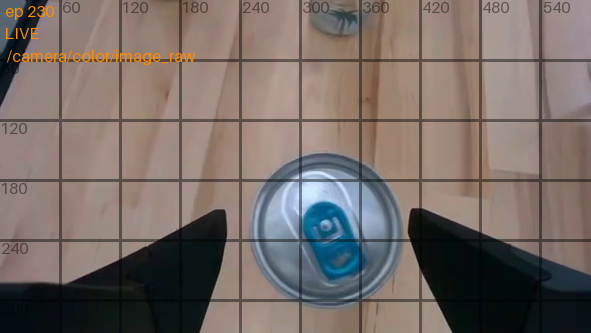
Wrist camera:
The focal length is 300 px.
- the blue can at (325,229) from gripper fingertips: 0.4 inches.
